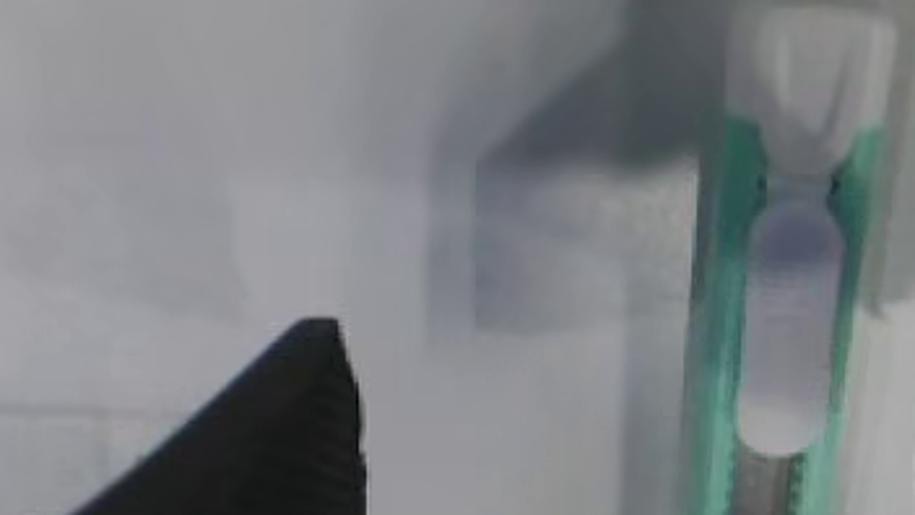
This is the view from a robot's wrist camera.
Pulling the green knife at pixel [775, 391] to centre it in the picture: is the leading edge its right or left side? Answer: left
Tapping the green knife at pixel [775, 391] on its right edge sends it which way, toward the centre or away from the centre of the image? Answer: toward the centre
